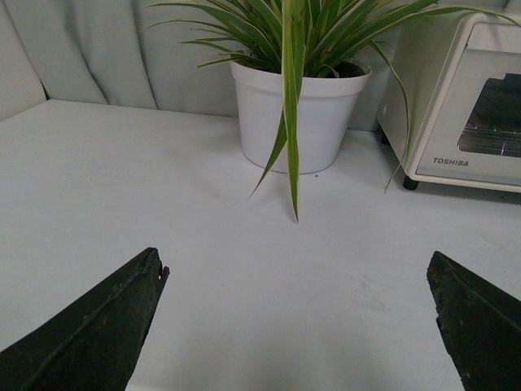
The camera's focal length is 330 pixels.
how far sideways is the oven at pixel (456, 114) from the tool tip
right: 19.6 cm
How far does the TCP still need to travel forward to reach the level of the oven at pixel (456, 114)?
25.8 cm
